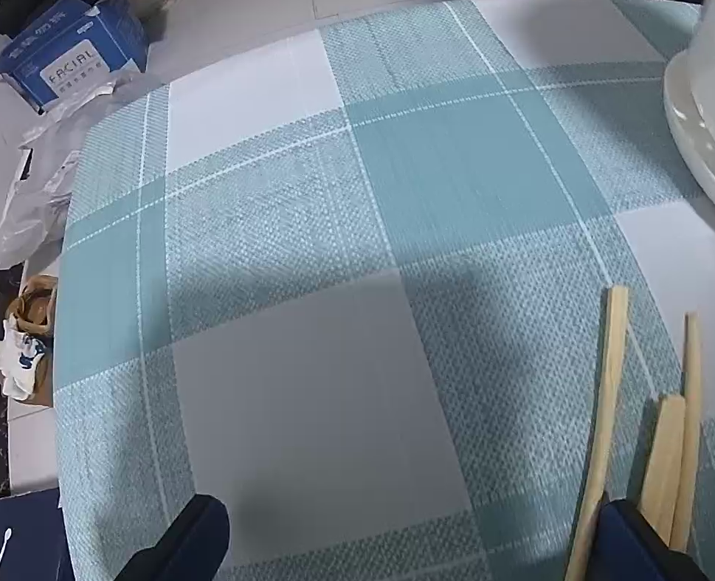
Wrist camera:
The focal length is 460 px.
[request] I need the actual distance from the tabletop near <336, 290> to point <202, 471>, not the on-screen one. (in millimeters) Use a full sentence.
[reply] A straight line from the tabletop near <336, 290> to point <202, 471> would be 66 millimetres long.
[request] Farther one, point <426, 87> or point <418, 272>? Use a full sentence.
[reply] Of the two, point <426, 87> and point <418, 272>, the farther is point <426, 87>.
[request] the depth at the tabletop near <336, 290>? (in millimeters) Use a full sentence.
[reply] The z-distance from the camera to the tabletop near <336, 290> is 133 millimetres.
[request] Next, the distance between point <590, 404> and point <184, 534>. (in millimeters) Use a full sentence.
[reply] The distance from point <590, 404> to point <184, 534> is 106 millimetres.
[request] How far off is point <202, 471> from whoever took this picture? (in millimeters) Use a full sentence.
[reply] The estimated depth of point <202, 471> from the camera is 119 millimetres.
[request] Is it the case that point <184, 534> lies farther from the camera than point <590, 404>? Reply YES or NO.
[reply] NO
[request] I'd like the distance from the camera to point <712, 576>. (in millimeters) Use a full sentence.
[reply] The image puts point <712, 576> at a depth of 78 millimetres.
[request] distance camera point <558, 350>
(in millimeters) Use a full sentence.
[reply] Point <558, 350> lies at roughly 115 millimetres from the camera.
